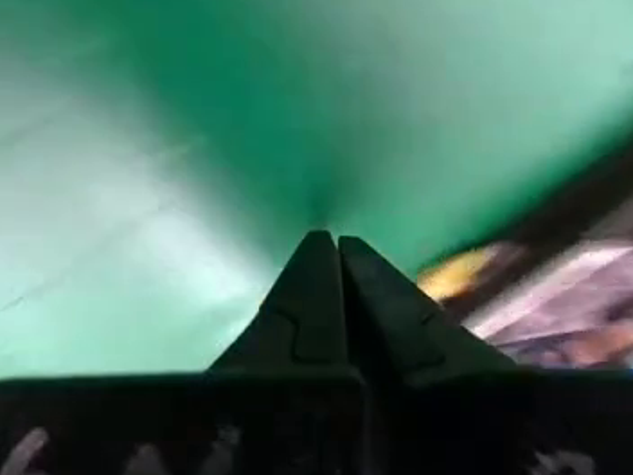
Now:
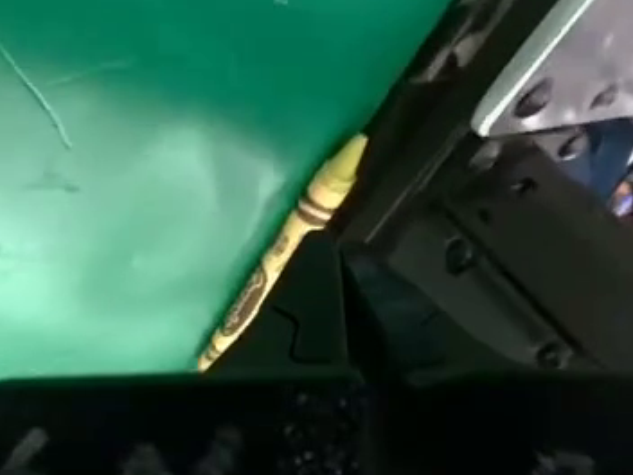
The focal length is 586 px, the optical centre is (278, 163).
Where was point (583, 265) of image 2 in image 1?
moved
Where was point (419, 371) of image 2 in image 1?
on the gripper
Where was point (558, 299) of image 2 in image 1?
moved
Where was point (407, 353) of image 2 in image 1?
on the gripper
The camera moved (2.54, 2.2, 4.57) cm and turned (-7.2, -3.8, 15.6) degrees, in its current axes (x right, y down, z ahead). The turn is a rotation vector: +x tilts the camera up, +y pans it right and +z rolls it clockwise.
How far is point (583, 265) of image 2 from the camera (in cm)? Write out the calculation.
Same point in image 1: it moved, so can't triangulate
Depth ≈ 12.2 cm
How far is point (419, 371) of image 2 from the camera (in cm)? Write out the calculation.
Same point in image 1: it moves with the camera, so can't triangulate
Depth ≈ 6.1 cm
